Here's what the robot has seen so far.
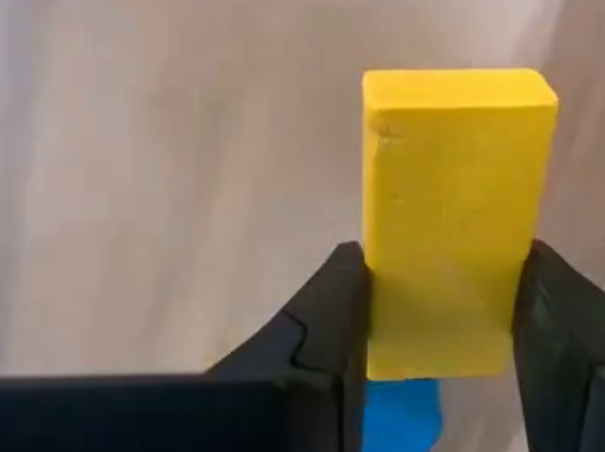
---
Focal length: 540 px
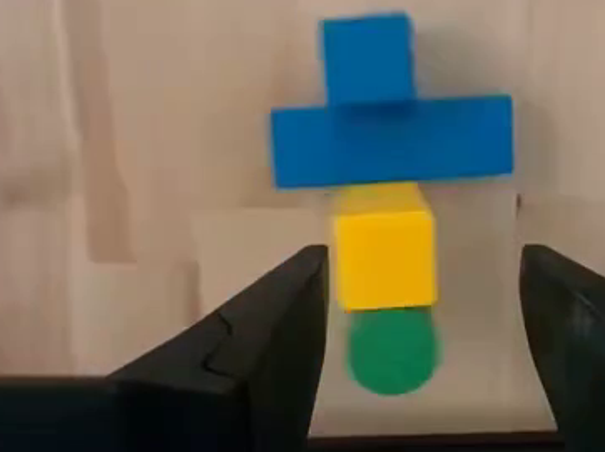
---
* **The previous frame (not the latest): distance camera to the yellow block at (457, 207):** 8.4 centimetres
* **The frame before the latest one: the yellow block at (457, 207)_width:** 2.7 centimetres
